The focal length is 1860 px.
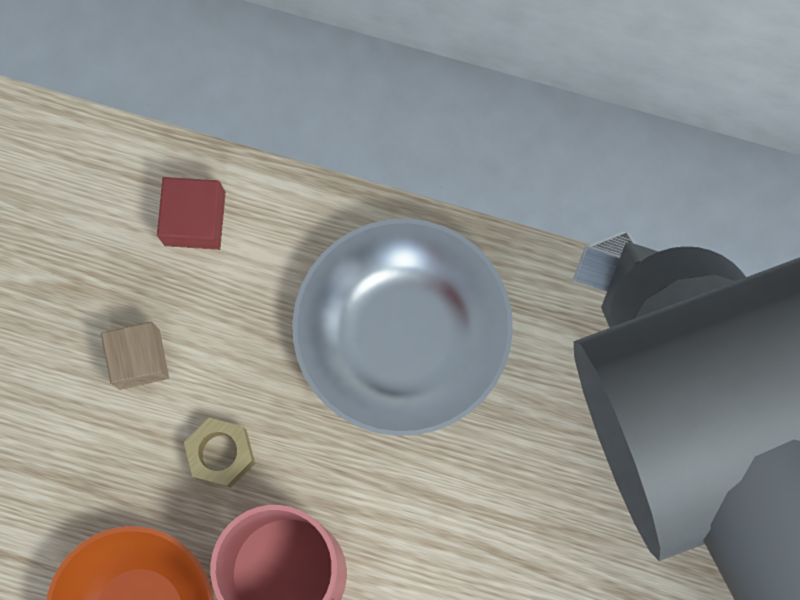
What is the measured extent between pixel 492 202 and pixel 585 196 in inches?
4.01

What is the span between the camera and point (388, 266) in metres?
1.196

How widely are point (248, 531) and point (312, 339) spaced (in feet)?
0.416

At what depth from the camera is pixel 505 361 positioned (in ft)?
3.795

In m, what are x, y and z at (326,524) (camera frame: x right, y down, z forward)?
(-0.046, 0.142, 1.176)

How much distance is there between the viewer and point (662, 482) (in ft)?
2.280

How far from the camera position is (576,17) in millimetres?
1822

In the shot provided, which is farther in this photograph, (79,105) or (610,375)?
(79,105)

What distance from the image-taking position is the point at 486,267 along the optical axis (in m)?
1.170

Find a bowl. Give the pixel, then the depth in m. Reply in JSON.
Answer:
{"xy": [402, 327], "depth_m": 1.193}

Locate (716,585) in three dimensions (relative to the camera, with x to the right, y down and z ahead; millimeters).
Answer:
(197, 178, 1160)

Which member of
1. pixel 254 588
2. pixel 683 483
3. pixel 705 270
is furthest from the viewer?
pixel 254 588

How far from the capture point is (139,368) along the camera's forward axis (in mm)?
1164

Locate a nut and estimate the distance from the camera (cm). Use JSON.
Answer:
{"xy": [202, 439], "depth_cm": 116.8}

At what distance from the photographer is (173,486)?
1.183m

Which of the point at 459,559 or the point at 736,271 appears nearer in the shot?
the point at 736,271

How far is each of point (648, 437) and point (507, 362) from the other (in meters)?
0.497

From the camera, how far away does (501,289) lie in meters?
1.165

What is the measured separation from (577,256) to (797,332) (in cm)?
50.3
